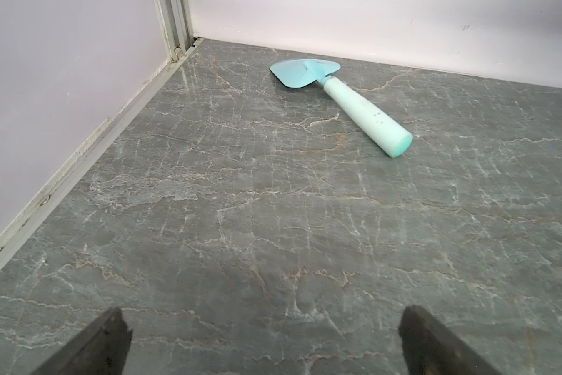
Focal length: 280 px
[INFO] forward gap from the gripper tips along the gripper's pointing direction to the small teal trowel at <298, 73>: 26.5 cm
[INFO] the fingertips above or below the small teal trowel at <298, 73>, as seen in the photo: below
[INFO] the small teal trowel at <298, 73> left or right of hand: right
